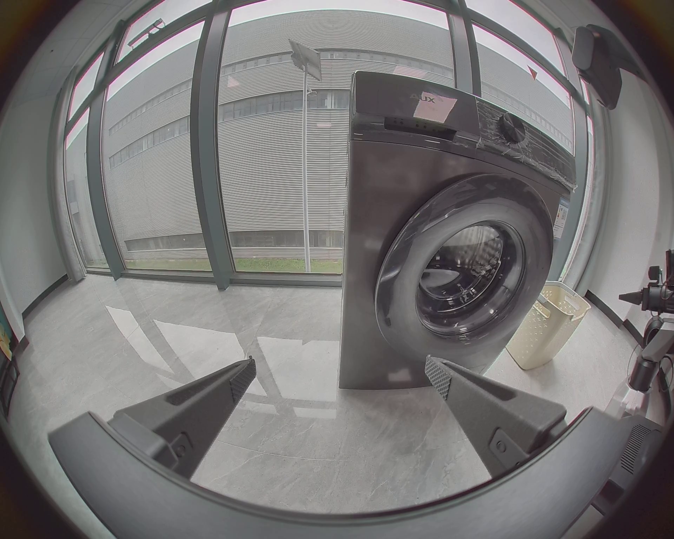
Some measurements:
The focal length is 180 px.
Work out how far the spot at (246, 305) is from the camera's viewpoint.
A) 48.6 cm
B) 98.5 cm
B
How far is the spot at (182, 280) from me, looking through this camera?
A) 245.3 cm
B) 117.6 cm
B
I want to know how far the spot at (267, 204) is from the camera.
A) 101.6 cm
B) 58.3 cm
A
Which is nearer to us in this shot, the spot at (369, 113) or the spot at (251, 243)?
A) the spot at (251, 243)
B) the spot at (369, 113)
B
Depth to the spot at (173, 206), please.
A) 138.2 cm
B) 69.0 cm
C) 97.7 cm
C
how far away is the spot at (359, 108) from the camera in this shot
A) 21.1 cm
B) 10.3 cm
A
Please estimate how far the spot at (251, 243) lies from the spot at (359, 108).
A) 52.5 cm
B) 75.8 cm
C) 109.6 cm
C
